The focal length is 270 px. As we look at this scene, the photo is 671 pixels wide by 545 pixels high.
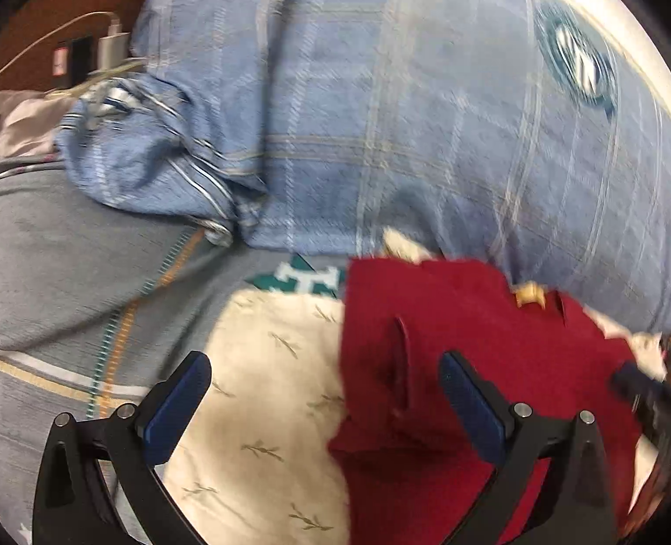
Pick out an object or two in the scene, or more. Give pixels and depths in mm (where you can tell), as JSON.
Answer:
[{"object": "dark red garment", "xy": [469, 338], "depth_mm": 160}, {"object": "large blue plaid pillow", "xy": [425, 119], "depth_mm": 204}, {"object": "crumpled blue plaid cloth", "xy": [149, 163], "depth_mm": 165}, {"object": "grey bedsheet", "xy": [66, 260]}]

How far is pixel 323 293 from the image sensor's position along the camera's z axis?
0.234 metres

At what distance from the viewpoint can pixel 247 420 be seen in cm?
14.1

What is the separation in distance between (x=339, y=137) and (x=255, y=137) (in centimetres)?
7.3

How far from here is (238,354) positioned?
0.175 m

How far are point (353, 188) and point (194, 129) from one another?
0.510 feet

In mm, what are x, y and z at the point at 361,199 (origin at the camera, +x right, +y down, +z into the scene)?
(25, -68, 244)

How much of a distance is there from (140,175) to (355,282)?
0.618ft

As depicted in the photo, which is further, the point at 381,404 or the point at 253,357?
the point at 253,357

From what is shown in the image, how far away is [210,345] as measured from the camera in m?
0.180

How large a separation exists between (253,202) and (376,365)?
0.627 ft

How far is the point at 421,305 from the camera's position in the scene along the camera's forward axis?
16.7 centimetres

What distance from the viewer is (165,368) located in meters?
0.156

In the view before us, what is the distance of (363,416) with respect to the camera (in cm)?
12.6

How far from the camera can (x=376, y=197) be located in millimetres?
239

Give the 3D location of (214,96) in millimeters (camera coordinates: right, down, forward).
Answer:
(-114, -170, 198)

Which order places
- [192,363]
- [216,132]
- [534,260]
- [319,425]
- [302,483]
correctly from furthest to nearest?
[534,260] > [216,132] > [319,425] > [302,483] > [192,363]

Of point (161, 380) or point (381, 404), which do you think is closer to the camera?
point (381, 404)
